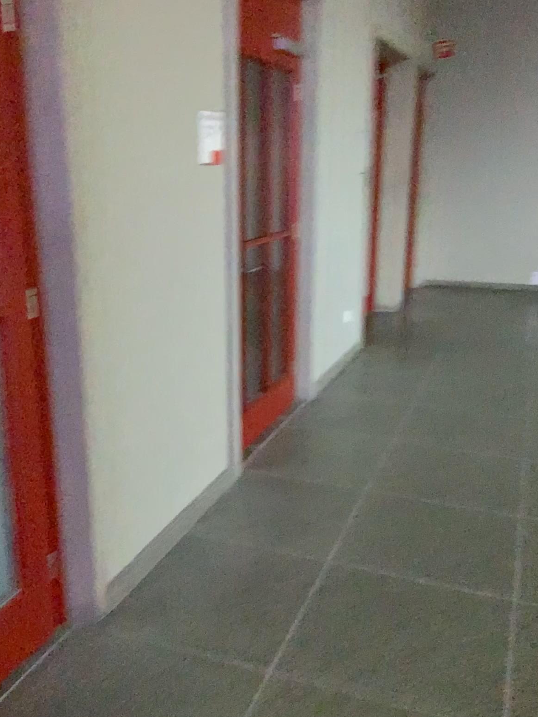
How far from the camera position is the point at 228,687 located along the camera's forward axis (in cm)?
220

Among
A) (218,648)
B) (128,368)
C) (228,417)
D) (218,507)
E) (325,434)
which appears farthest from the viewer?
(325,434)

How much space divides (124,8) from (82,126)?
49 cm

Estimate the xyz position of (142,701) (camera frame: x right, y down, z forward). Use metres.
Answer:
(-0.37, 0.99, 2.13)

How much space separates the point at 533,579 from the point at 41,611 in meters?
1.77

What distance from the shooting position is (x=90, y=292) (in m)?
2.37

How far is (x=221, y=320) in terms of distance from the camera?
3.45 m

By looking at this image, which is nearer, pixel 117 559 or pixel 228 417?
pixel 117 559

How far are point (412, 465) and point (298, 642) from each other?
1575 millimetres

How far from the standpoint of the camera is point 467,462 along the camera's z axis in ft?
12.5

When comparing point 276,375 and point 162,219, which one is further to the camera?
point 276,375

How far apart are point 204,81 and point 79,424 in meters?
1.58

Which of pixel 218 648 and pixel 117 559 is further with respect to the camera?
pixel 117 559

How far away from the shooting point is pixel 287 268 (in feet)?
14.7

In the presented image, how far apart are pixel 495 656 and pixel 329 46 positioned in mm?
3777

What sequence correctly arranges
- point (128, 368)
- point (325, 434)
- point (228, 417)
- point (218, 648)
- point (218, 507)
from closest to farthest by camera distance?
point (218, 648) → point (128, 368) → point (218, 507) → point (228, 417) → point (325, 434)

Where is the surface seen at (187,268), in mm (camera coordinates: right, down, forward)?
(-342, -377, 3063)

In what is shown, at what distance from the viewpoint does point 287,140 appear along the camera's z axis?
429 cm

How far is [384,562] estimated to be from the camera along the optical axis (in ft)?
9.45

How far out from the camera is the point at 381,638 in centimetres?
243

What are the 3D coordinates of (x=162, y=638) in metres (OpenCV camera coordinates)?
(-0.35, 0.92, 2.41)

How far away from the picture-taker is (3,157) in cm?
198

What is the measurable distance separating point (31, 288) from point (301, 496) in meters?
1.78
